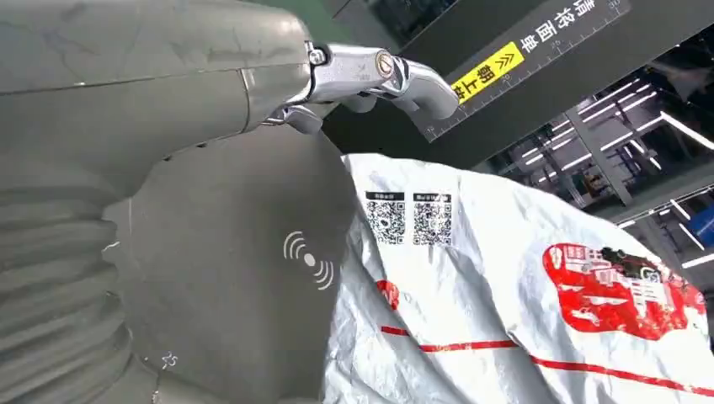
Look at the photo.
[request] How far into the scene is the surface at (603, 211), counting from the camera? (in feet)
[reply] 6.7 feet
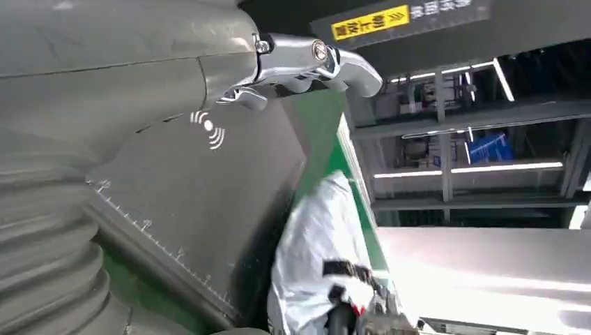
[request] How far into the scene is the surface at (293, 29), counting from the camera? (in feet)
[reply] 1.3 feet
